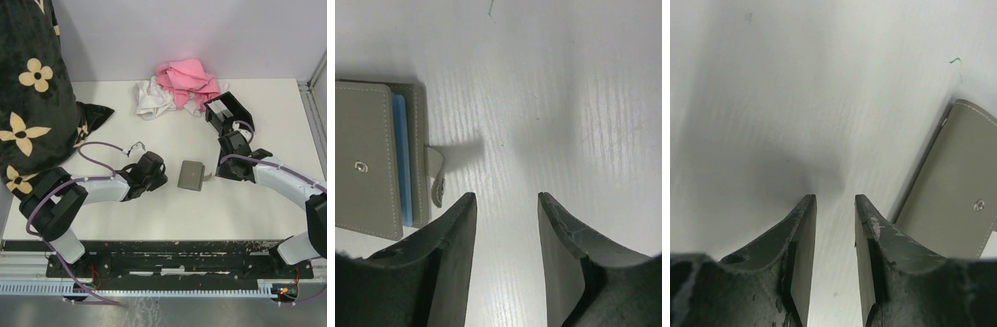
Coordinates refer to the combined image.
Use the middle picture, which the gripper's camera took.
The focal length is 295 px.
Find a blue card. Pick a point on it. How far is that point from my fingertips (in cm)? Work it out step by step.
Where the fingertips would meet: at (506, 198), depth ≈ 15.0 cm
Blue card: at (399, 161), depth ≈ 19.0 cm
Ahead = object depth − fingertip depth = 19.0 − 15.0 = 4.0 cm
Right of the fingertips ≈ -6.9 cm
Down from the fingertips ≈ -1.9 cm
Straight-line distance = √(ahead² + right² + down²) = √(4.0² + (-6.9)² + (-1.9)²) = 8.2 cm
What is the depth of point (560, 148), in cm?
18.8
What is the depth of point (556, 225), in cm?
9.8
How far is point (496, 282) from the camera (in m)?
0.231
